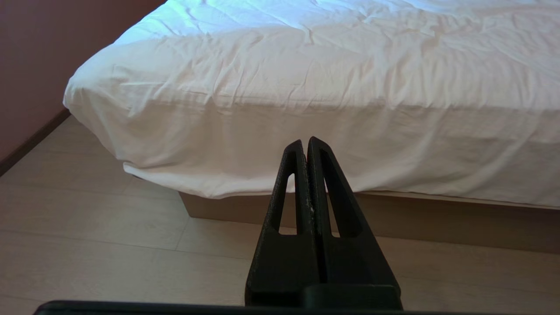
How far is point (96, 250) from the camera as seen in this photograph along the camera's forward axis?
96.3 cm

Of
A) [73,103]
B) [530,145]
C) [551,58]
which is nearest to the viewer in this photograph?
[530,145]

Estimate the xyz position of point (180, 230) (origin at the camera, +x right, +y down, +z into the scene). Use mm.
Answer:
(-339, 245, 997)

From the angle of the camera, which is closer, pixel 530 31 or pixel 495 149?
pixel 495 149

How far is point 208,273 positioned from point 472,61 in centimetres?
87.9

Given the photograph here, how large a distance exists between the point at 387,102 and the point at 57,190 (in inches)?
50.44

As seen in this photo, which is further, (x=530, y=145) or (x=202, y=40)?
(x=202, y=40)

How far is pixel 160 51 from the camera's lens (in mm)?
663

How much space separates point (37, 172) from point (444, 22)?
1607 millimetres

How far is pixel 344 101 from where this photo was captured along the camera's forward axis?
0.546m

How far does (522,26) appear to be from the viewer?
0.694 meters

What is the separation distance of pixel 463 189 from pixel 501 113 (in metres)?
0.182

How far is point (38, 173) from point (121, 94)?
36.79 inches

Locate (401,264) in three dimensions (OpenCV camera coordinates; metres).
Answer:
(0.378, 0.321, 0.872)

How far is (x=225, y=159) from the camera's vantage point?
2.215ft

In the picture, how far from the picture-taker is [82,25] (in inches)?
61.59

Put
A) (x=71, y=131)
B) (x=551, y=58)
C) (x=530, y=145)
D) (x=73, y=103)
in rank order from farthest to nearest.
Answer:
(x=71, y=131), (x=73, y=103), (x=551, y=58), (x=530, y=145)

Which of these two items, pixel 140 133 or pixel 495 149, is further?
pixel 140 133

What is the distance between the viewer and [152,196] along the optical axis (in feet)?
3.626

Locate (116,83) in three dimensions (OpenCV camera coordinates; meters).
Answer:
(-0.354, -0.169, 0.625)

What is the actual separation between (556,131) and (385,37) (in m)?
0.381

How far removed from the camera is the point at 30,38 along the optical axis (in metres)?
1.314

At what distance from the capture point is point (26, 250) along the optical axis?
98.0 centimetres
